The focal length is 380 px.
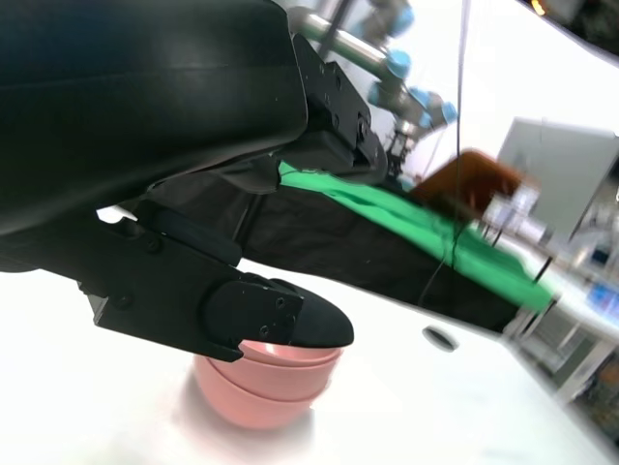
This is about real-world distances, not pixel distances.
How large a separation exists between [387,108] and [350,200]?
55.5cm

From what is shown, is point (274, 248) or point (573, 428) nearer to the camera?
point (573, 428)

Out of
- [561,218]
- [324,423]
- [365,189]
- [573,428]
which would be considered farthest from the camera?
[561,218]

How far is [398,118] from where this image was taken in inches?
50.28

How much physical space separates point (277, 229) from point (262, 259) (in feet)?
0.256

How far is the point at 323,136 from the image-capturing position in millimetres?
113

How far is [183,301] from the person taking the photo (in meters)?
0.093

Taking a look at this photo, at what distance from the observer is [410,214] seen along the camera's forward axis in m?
0.994

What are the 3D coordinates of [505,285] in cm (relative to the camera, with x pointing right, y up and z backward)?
(46.3, -12.8, -92.6)

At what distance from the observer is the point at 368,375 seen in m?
0.454

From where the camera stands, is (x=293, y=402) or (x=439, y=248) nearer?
(x=293, y=402)

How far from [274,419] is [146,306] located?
0.240 m

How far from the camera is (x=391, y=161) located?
1.331 meters

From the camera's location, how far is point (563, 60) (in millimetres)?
2070

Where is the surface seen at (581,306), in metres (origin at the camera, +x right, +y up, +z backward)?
(0.812, -0.225, -1.154)

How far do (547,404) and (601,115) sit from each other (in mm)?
2324

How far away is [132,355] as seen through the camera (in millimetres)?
328

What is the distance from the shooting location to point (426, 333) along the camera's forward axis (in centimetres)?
63.2

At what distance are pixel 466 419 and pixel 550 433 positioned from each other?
15.0 centimetres

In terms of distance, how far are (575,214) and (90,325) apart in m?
1.443

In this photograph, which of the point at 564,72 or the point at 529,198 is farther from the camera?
the point at 564,72

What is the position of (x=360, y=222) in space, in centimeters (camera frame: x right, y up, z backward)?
(10.4, 2.4, -87.9)

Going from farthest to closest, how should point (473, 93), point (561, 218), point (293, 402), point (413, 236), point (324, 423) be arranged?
point (473, 93) → point (561, 218) → point (413, 236) → point (324, 423) → point (293, 402)
